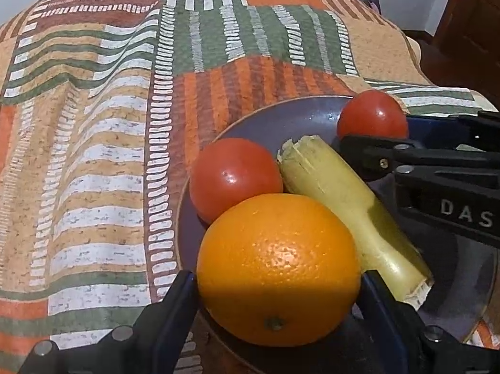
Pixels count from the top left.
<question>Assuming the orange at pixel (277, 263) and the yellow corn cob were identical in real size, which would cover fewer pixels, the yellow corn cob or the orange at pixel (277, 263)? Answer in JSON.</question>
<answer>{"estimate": "the yellow corn cob"}</answer>
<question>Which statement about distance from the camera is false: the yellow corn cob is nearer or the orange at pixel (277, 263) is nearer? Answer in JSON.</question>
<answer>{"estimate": "the yellow corn cob is nearer"}</answer>
